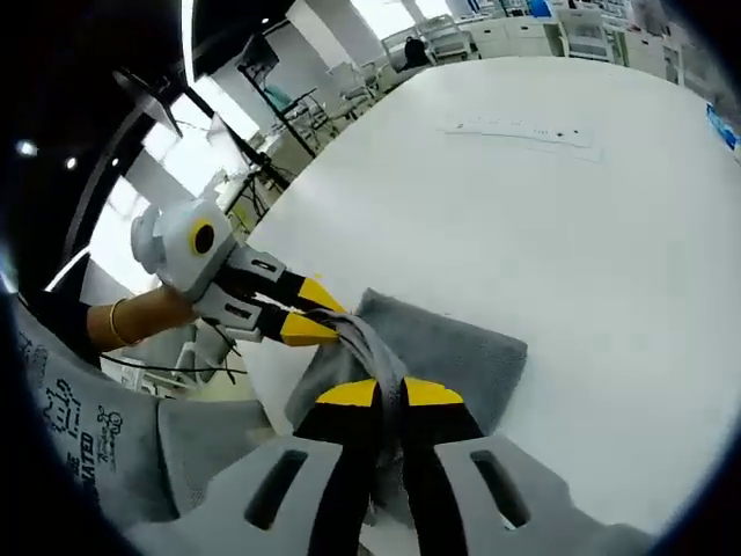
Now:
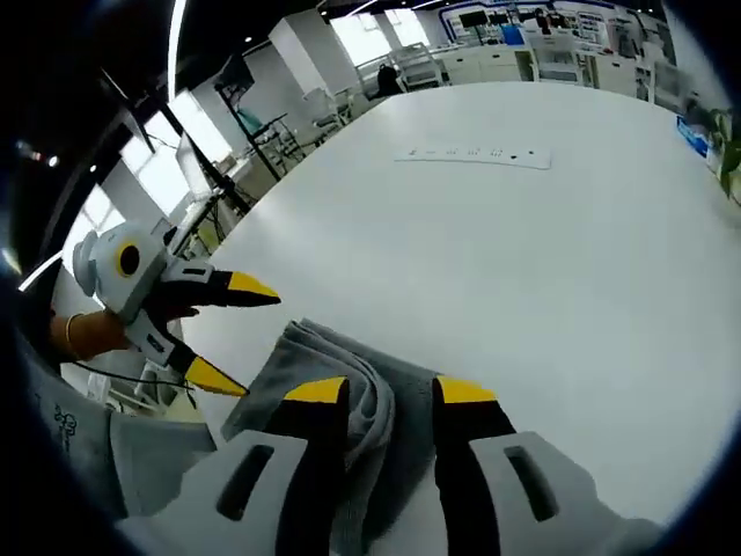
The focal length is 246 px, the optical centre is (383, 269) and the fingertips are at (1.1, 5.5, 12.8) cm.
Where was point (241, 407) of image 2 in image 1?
[301, 386]
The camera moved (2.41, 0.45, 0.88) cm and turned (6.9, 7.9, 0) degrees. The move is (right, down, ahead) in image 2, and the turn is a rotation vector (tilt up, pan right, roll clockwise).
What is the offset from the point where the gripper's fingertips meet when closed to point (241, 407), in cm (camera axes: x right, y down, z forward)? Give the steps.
Match in image 1: (301, 386)
Lens distortion: too large to triangulate
Depth by eye ~ 18.5 cm
Right of the camera ~ -14.1 cm
Down from the camera ~ 13.7 cm
From the fingertips = (right, down, depth) - fingertips = (-14.1, 13.7, 18.5) - (1.1, 5.5, 12.8) = (-15.2, 8.2, 5.7) cm
If I closed now, would that point be between the fingertips? no
